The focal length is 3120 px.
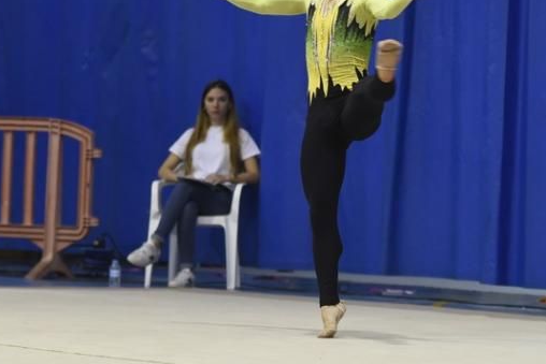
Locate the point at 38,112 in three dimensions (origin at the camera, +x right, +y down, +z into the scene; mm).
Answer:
(-1321, -393, 17597)

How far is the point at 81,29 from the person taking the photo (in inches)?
679

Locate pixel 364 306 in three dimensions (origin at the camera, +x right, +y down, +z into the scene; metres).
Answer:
(0.39, 0.53, 13.26)

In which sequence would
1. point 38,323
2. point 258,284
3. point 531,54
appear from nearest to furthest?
point 38,323, point 531,54, point 258,284

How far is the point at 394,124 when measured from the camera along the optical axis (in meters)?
14.4

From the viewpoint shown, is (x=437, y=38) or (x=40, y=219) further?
(x=40, y=219)

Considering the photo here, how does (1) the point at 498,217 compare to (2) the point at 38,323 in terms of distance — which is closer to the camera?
(2) the point at 38,323

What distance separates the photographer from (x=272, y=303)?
44.0 ft

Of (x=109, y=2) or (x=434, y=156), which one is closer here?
(x=434, y=156)

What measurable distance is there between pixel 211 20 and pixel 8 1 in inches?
71.5

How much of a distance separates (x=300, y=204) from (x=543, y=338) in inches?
187

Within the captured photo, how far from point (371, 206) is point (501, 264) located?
119cm

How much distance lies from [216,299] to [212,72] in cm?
289

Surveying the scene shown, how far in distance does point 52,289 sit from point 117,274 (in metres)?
1.04

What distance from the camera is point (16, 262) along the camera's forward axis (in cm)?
1828

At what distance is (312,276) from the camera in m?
16.6

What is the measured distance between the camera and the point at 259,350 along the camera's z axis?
922 cm

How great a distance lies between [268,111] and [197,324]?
15.1ft

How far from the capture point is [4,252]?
60.6 ft

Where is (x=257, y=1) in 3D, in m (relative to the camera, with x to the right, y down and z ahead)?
(-0.06, -0.64, 11.13)

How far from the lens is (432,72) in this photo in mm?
14213

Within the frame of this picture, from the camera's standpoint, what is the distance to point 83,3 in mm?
17217

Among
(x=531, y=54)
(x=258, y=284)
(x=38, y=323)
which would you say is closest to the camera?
(x=38, y=323)
